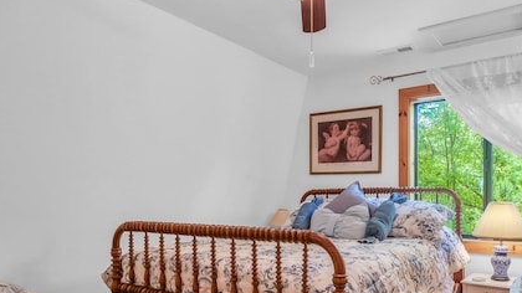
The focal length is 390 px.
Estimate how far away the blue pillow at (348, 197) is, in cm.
331.1
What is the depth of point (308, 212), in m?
3.354
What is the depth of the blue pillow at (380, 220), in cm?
297.5
